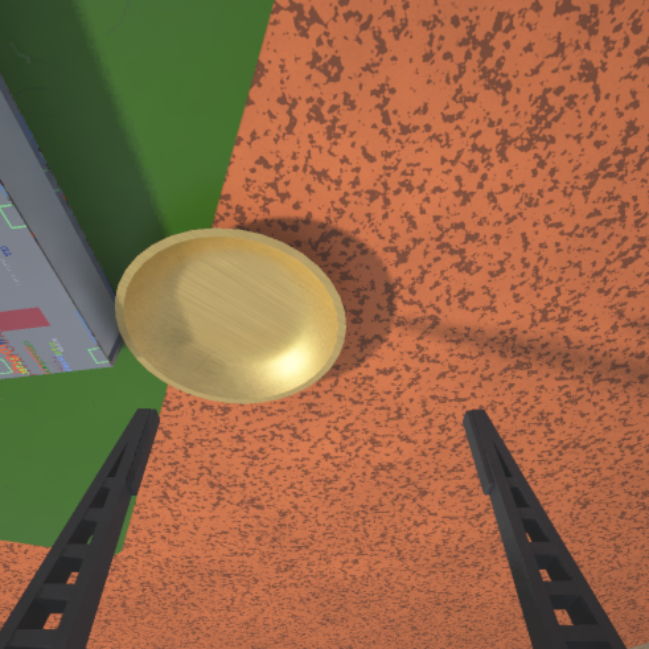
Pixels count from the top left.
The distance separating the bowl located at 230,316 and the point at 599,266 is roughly 0.148 metres.
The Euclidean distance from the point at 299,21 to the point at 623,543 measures 0.393 metres.
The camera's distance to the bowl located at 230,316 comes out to 0.196 metres.
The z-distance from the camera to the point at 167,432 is 0.251 metres.
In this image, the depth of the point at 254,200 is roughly 0.168 metres.
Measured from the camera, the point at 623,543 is 0.346 metres away.
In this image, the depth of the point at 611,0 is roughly 0.133 metres.
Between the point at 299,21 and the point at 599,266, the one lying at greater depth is the point at 599,266.
